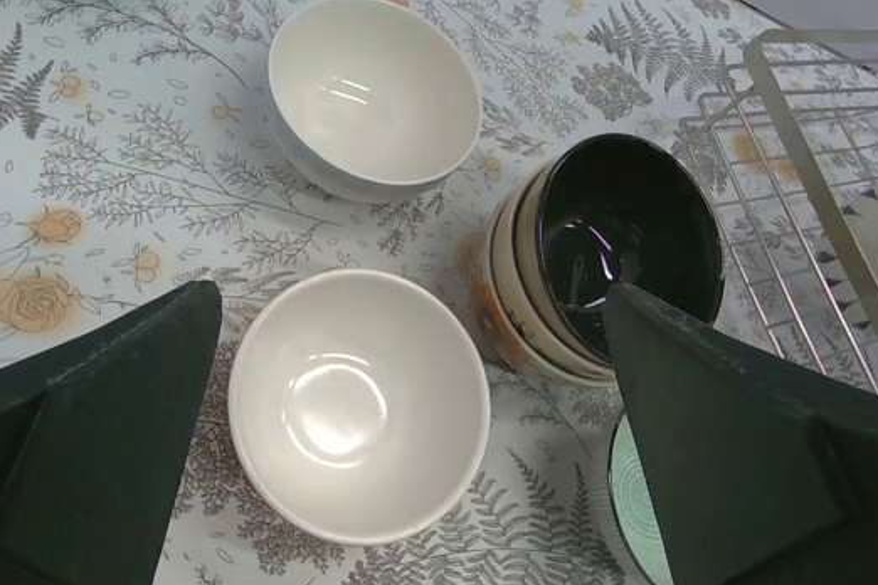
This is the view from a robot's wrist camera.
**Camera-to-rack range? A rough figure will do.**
38 centimeters

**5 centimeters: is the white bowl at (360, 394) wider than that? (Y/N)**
Y

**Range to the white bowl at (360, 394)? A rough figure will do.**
33 centimeters

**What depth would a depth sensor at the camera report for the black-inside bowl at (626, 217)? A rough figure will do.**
35 centimeters

